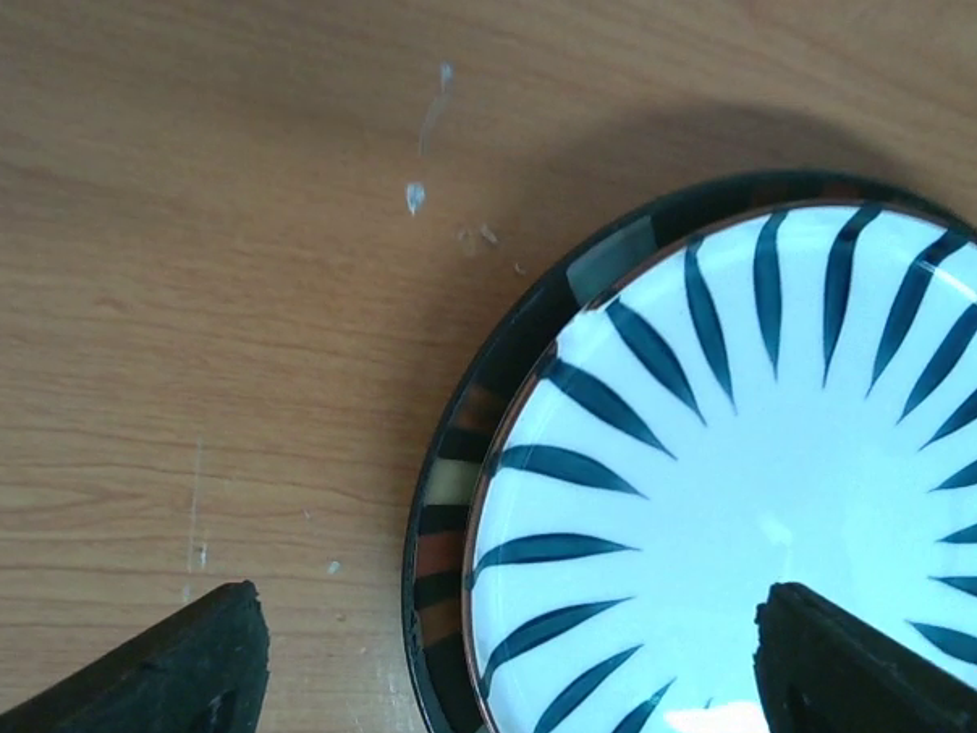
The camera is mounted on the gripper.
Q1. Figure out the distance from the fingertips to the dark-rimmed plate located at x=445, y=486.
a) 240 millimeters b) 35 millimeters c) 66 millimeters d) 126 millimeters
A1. c) 66 millimeters

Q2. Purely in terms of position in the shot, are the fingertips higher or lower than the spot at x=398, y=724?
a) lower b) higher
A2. b) higher

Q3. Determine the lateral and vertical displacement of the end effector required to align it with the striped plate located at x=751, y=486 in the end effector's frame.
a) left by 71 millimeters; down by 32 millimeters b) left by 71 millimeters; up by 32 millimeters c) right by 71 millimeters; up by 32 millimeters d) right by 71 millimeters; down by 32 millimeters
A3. d) right by 71 millimeters; down by 32 millimeters

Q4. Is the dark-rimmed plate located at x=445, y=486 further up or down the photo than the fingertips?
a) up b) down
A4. a) up

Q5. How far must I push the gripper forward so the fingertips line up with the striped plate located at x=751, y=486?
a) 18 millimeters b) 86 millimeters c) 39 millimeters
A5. b) 86 millimeters

